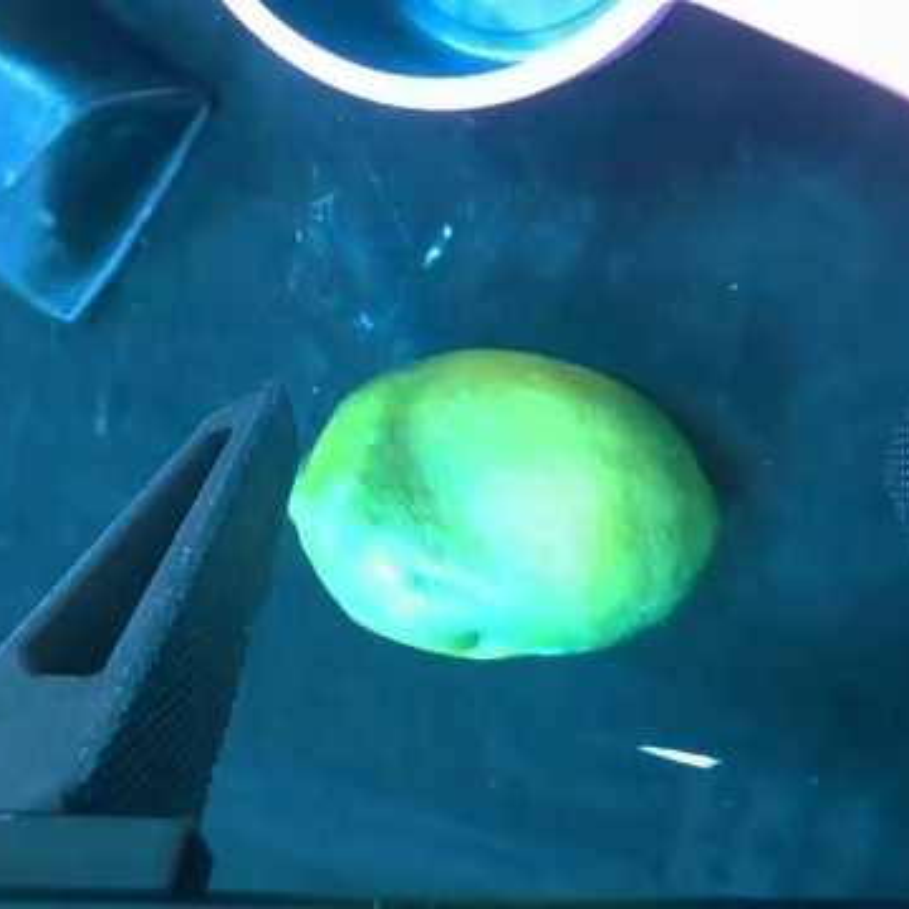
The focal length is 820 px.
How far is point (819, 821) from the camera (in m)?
0.224
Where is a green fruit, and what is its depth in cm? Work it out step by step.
Position in the image: (503, 516)
Edges: (502, 352), (502, 657)
Apparent size = 657 - 352 = 305 px
True size ~ 5.7 cm
Depth = focal length * true size / apparent size = 820 * 5.7 / 305 = 15.3 cm
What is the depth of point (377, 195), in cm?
17.9
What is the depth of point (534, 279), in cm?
17.9
